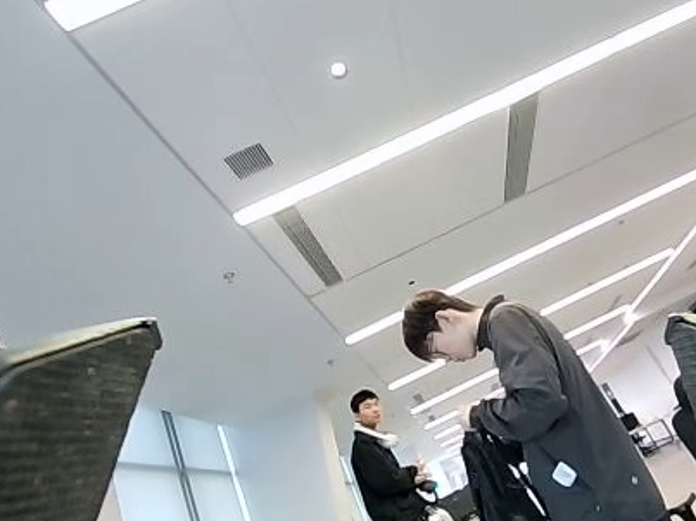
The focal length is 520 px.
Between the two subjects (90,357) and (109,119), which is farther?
(109,119)

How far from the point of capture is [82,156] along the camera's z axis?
208.5cm

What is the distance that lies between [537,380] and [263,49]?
151.2cm

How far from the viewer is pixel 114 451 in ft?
0.28

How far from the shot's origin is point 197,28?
1.87m

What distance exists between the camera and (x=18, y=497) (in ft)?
0.21

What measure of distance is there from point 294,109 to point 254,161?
0.29 m

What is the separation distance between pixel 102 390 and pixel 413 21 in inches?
88.24

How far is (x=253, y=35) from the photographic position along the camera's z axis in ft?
6.36

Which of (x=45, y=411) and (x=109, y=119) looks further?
(x=109, y=119)

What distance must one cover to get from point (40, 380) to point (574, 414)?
128.5 centimetres

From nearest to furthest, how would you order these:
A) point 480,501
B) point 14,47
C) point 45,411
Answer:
point 45,411, point 480,501, point 14,47

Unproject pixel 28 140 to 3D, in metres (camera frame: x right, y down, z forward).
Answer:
(-1.093, -0.406, 1.983)

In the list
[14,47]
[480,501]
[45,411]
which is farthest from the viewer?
[14,47]

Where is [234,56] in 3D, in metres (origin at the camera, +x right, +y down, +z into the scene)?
(-0.395, -0.718, 1.983)

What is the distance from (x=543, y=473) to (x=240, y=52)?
5.558ft

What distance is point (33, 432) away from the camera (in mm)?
68

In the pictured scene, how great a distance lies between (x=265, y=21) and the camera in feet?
6.28

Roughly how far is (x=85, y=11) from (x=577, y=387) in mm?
1742

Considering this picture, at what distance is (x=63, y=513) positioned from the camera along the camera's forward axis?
72 mm

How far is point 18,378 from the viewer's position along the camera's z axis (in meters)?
0.07

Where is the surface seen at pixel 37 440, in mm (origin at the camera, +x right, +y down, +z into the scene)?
(-39, 23, 68)
